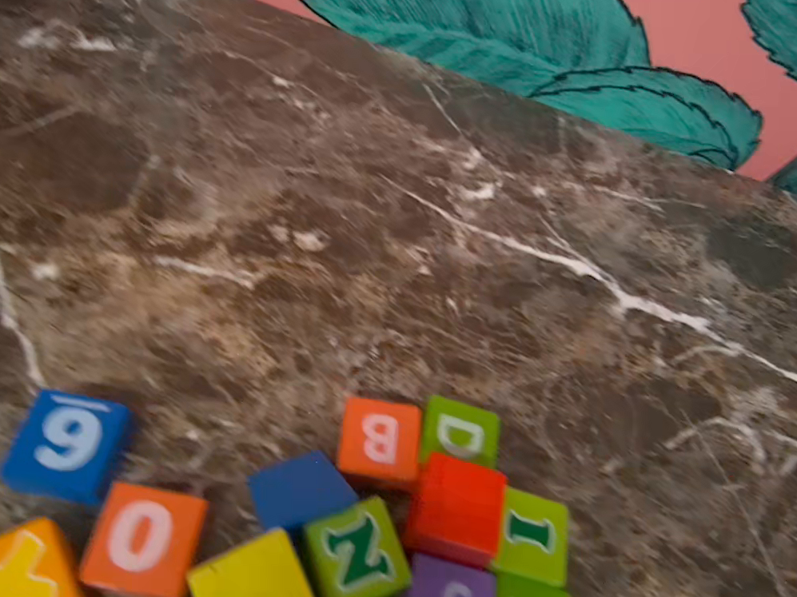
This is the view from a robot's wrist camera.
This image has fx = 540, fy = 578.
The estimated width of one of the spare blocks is 3.1 centimeters.
